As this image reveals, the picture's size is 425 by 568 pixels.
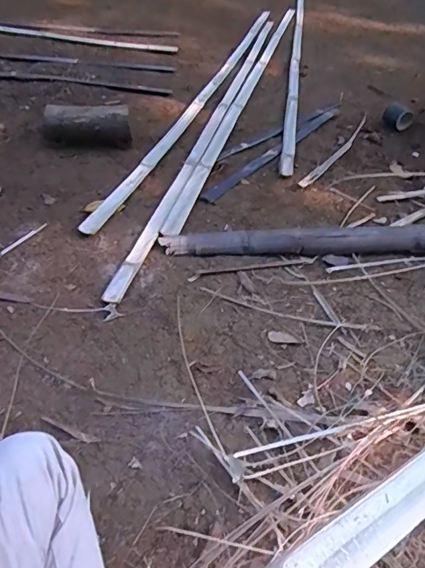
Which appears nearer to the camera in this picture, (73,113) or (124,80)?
(73,113)

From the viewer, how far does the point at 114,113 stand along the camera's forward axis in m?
1.532

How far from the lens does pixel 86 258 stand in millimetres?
1155

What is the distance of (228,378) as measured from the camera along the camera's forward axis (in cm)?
91.6

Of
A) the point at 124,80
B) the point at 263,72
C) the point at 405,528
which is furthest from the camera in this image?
the point at 263,72

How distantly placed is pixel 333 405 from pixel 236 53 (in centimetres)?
207.1

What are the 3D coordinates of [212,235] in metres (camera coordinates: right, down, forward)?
(-0.001, -0.129, 1.204)

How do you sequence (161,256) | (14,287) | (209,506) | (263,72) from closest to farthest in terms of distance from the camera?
(209,506)
(14,287)
(161,256)
(263,72)

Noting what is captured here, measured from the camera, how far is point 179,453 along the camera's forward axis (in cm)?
79.6

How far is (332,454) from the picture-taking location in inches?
31.15

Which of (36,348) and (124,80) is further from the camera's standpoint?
(124,80)

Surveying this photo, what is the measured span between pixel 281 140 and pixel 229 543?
1.410 metres

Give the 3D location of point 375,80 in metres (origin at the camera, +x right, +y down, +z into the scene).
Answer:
(0.822, -1.026, 2.258)

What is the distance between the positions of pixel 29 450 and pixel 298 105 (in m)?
1.814

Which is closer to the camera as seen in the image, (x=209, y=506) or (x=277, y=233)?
(x=209, y=506)

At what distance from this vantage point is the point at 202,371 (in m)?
0.922

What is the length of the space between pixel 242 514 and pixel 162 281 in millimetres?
575

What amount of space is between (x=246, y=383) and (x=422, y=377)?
1.198ft

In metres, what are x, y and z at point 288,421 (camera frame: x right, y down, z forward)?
(0.144, 0.260, 0.847)

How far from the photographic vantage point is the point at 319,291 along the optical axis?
112.2 centimetres

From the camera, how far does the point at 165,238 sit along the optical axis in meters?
1.216

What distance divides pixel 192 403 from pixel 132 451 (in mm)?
141

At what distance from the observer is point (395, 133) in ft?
6.201
